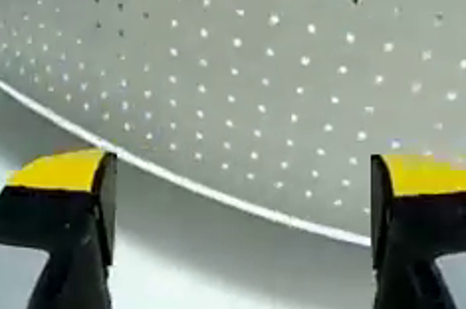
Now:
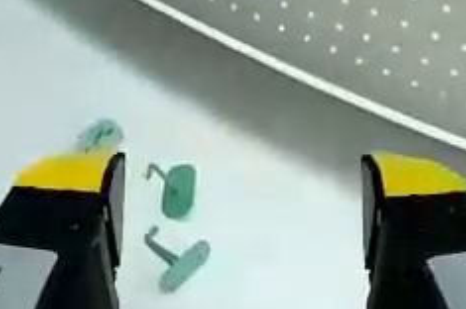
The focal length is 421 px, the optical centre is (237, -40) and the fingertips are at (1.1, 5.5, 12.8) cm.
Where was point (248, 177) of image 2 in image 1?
[151, 288]
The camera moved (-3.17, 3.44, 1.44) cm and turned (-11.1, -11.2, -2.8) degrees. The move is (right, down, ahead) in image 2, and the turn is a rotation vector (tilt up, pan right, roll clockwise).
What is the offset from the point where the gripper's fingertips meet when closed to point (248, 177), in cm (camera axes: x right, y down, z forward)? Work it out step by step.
Match in image 1: (151, 288)
Lens distortion: too large to triangulate
Depth ~ 28.8 cm
Right of the camera ~ 0.8 cm
Down from the camera ~ 16.5 cm
From the fingertips = (right, down, depth) - fingertips = (0.8, 16.5, 28.8) - (1.1, 5.5, 12.8) = (-0.3, 11.0, 16.0) cm
Between the fingers? no
